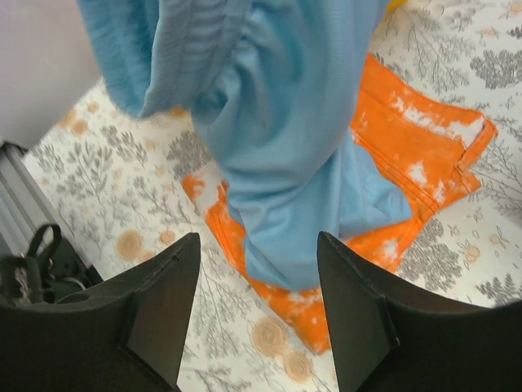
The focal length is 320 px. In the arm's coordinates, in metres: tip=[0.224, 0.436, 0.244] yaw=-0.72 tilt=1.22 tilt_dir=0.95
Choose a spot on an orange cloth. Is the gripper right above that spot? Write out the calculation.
Orange cloth: at (424, 155)
Where the gripper would land: (307, 276)
Offset right in the image ≈ 0.120 m
Offset up in the image ≈ 0.113 m
Image right, in the arm's axes = (cos(yaw), sin(yaw)) = (cos(-0.72), sin(-0.72)) = (0.752, -0.659)
Image up, in the arm's axes = (-sin(yaw), cos(yaw)) = (0.659, 0.752)
Move = offset right × image right + offset up × image up = 0.120 × (0.752, -0.659) + 0.113 × (0.659, 0.752) = (0.165, 0.006) m
New position = tip + move = (0.224, 0.436) + (0.165, 0.006) = (0.389, 0.442) m
Length of the move = √(0.165² + 0.006²) = 0.165 m
Lined up (within 0.02 m)? 0.165 ≥ 0.02, so no
